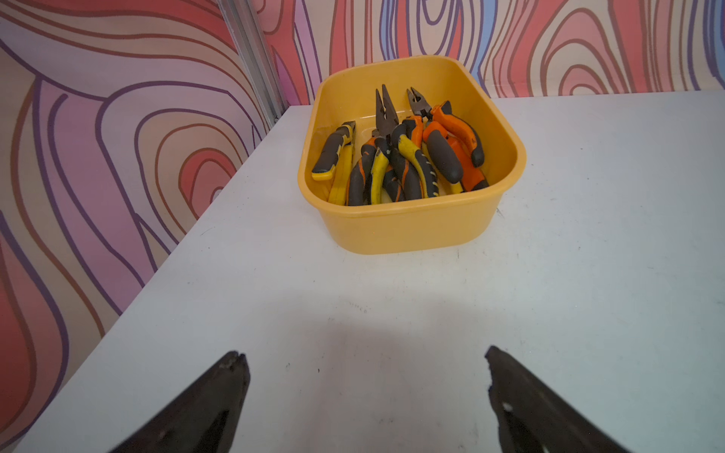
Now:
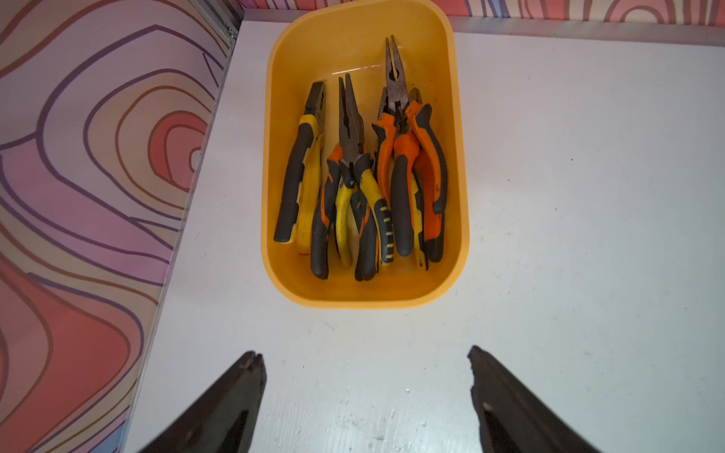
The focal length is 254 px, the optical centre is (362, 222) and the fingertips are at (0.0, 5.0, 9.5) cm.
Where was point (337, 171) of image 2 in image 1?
[373, 148]
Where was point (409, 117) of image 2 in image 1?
[435, 112]
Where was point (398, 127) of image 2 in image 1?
[426, 119]
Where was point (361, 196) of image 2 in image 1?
[397, 161]
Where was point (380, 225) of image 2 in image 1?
[422, 166]
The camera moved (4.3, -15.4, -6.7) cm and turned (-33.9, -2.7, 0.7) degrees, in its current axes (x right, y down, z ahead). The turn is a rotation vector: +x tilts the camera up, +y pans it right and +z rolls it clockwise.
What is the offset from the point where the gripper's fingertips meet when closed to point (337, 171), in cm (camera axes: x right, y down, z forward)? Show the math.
Same point in image 1: (373, 148)
Lens distortion: small
Without the rotation = (373, 148) rotated by (33.9, 2.7, -0.7) degrees = (391, -84)
Disparity in y = -84 - 171 = -255 px
Pixels from centre = -84 - 222 = -306 px
Depth = (focal length · move down - pixels from centre · move ahead) / disparity = (254 · (-15.4) - (-306) · (-6.7)) / (-255) = (-3911.6 - 2050.2) / (-255) = -5961.8 / (-255) = 23.4 cm
Right of the camera ≈ -2.3 cm
Down from the camera ≈ -4.4 cm
From the fingertips = (right, down, depth) - fingertips = (-2.3, -4.4, 23.4) - (0.0, 5.0, 9.5) = (-2.3, -9.4, 13.9) cm
Between the fingers? no
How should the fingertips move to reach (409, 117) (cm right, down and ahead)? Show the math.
Same point in image 1: (435, 112)
Lens distortion: small
Without the rotation = (435, 112) rotated by (33.9, 2.7, -0.7) degrees = (502, -184)
Disparity in y = -184 - 117 = -301 px
Pixels from centre = -184 - 222 = -406 px
Depth = (focal length · move down - pixels from centre · move ahead) / disparity = (254 · (-15.4) - (-406) · (-6.7)) / (-301) = (-3911.6 - 2720.2) / (-301) = -6631.8 / (-301) = 22.0 cm
Right of the camera ≈ 4.1 cm
Down from the camera ≈ -8.6 cm
From the fingertips = (right, down, depth) - fingertips = (4.1, -8.6, 22.0) - (0.0, 5.0, 9.5) = (4.1, -13.6, 12.5) cm
Between the fingers? no
